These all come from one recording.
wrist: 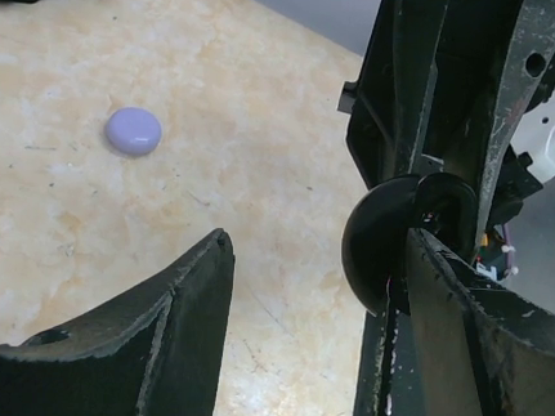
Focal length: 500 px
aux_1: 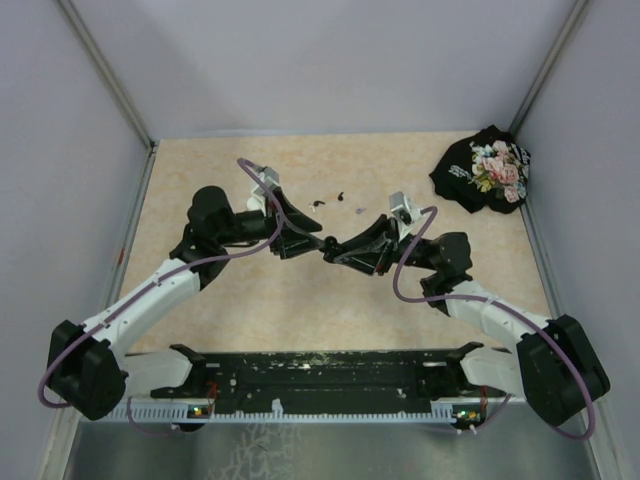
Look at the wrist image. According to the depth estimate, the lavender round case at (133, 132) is 18.6in from the camera.
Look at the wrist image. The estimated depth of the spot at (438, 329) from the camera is 4.1in.
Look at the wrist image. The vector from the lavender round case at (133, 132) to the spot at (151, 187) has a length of 2.1in.
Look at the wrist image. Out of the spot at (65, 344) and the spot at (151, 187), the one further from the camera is the spot at (151, 187).
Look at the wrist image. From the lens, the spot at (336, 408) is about 16.7in away.
